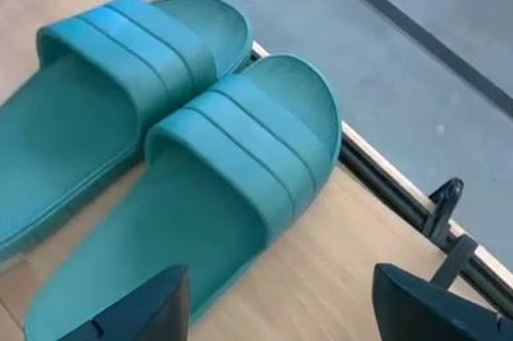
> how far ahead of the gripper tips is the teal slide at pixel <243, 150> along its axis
Around 5.9 inches forward.
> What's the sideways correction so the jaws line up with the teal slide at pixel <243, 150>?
Roughly 0.6 inches left.
